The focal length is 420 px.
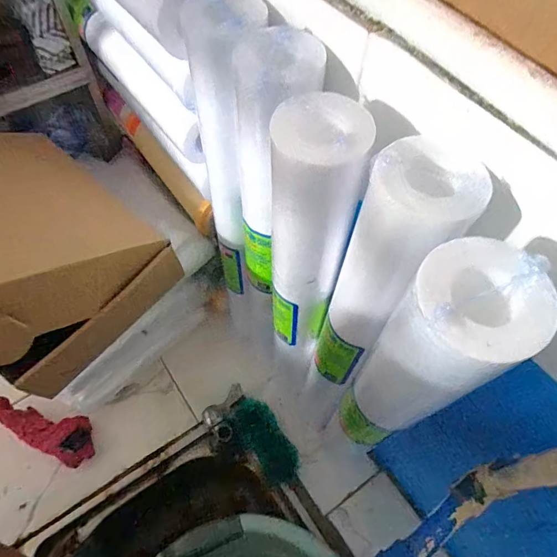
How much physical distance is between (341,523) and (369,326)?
15.83 inches

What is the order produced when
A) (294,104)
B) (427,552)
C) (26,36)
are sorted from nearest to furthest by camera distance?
(294,104) < (427,552) < (26,36)

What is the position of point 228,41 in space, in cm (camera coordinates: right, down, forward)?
(-3.3, -15.9, 28.1)

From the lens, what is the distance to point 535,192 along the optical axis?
8.61 inches

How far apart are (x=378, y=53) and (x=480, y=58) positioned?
0.077m

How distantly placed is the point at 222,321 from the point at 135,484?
27.0 cm

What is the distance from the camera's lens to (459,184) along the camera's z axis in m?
0.217

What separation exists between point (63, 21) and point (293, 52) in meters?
0.430

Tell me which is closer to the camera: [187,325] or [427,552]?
[427,552]

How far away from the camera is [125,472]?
1.981 feet

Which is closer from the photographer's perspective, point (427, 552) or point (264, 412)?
point (427, 552)

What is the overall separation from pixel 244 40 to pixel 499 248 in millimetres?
211

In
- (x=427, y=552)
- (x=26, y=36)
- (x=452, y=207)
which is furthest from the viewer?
(x=26, y=36)

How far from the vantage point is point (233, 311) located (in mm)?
691

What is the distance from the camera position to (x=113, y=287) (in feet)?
1.399

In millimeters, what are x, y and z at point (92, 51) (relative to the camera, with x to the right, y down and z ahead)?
(-237, -289, 533)

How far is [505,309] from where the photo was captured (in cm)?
18.1

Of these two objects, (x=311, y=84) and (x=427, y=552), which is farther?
(x=427, y=552)

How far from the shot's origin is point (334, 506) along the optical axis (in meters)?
0.594

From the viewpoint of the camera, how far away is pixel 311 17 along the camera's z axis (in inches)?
12.58

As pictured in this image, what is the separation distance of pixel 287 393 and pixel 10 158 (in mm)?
493

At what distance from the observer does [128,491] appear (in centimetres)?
59.8

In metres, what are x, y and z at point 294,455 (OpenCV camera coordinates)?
(0.023, 0.261, 0.616)
